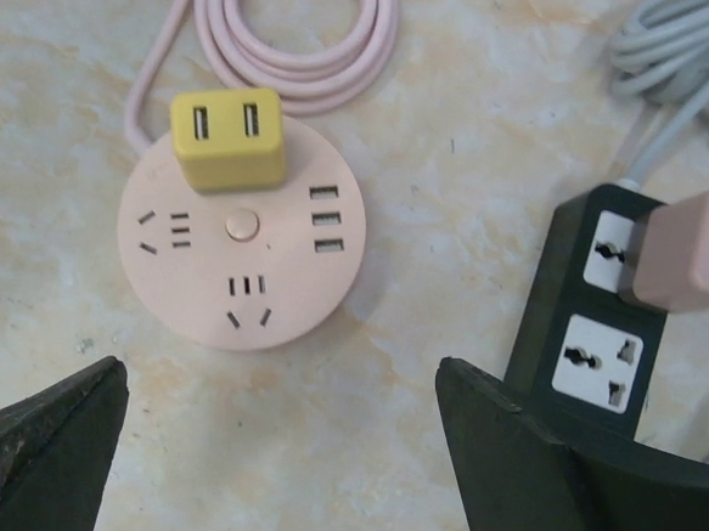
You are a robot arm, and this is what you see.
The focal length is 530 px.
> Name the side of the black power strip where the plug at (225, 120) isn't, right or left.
right
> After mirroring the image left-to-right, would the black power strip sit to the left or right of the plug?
left
